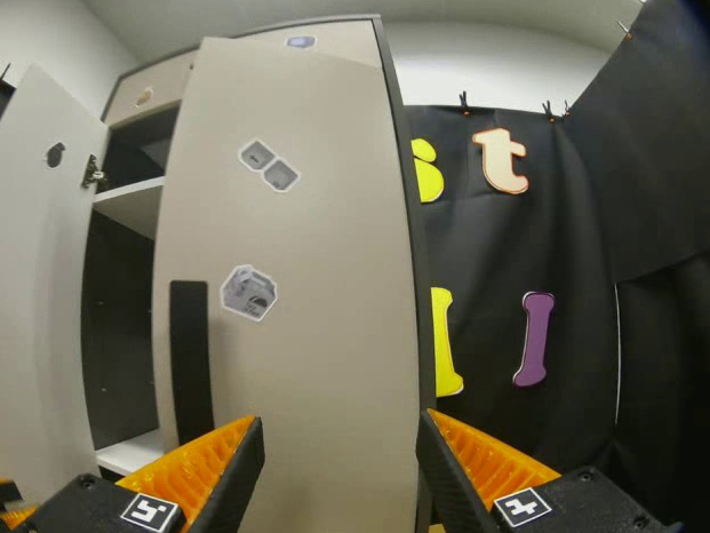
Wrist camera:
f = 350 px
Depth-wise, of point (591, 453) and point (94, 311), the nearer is point (94, 311).
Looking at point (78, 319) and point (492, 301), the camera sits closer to point (78, 319).
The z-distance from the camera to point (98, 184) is forty-nine centimetres.
